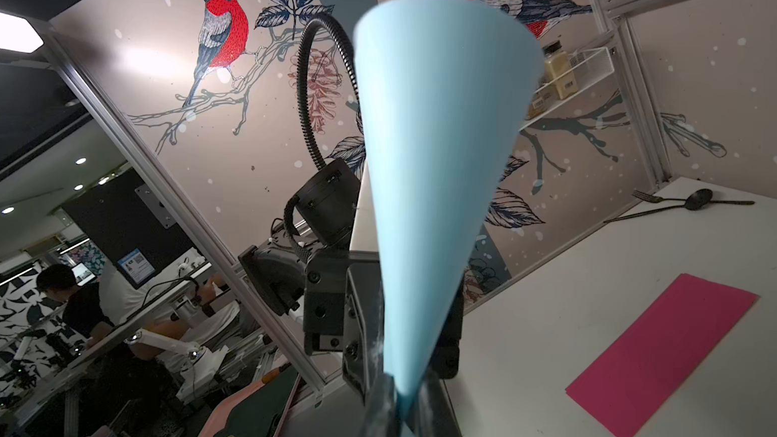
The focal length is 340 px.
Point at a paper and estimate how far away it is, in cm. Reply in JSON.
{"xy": [642, 367], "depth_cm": 51.2}
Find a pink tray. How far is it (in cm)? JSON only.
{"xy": [220, 414], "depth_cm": 100.8}
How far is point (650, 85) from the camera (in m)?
0.801
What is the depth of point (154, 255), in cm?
82.9
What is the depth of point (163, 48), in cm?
67.1
